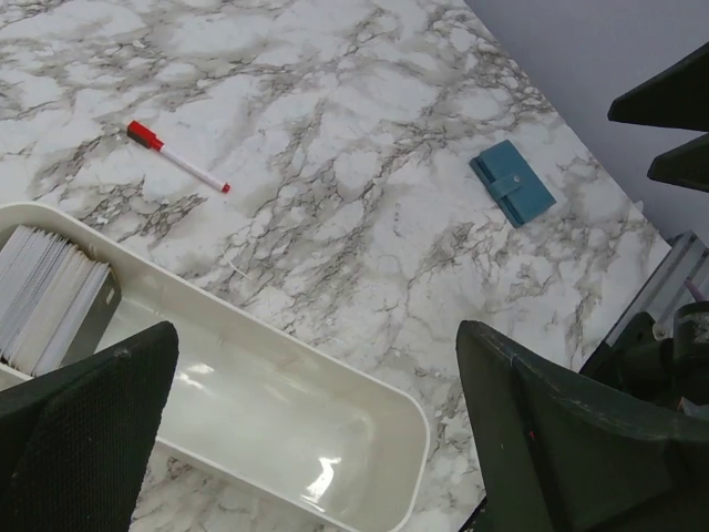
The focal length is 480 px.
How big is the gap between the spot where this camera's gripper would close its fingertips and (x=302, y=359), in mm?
226

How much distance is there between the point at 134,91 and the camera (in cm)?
45.8

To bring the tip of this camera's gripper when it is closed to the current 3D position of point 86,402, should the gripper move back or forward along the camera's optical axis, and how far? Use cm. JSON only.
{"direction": "back", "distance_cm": 5.7}

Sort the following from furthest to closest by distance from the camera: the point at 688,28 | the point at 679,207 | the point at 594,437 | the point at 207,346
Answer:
the point at 679,207, the point at 688,28, the point at 207,346, the point at 594,437

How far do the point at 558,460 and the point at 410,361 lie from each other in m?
0.386

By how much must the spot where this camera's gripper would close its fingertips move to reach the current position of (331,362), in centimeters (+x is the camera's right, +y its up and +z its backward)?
(-0.5, -5.1, -20.3)

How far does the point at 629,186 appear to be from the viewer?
29.81 inches

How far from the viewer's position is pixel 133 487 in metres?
0.114

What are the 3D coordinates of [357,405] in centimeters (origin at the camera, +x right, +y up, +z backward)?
(0.2, -12.1, -41.6)

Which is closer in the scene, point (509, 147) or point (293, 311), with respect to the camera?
point (293, 311)

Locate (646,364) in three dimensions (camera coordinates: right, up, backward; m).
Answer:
(0.318, -0.107, -0.528)

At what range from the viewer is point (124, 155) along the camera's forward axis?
1.405 ft

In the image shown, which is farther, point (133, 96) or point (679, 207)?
point (679, 207)

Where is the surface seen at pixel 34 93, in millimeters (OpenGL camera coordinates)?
(-284, 153, -416)

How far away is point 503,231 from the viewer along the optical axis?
590 mm

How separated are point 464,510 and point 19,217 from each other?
425mm

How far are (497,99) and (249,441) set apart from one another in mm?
568

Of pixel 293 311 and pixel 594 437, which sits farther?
pixel 293 311

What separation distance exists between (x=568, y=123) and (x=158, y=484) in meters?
0.758

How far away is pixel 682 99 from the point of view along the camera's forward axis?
319mm

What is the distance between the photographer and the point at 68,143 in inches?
16.17

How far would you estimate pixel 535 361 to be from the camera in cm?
10.7

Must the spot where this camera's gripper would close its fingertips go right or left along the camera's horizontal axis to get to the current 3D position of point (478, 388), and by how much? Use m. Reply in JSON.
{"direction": "right", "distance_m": 0.045}

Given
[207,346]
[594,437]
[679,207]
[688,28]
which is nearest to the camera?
[594,437]

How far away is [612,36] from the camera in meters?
0.678

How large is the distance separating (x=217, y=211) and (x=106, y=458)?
1.195 feet

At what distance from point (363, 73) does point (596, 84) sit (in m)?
0.368
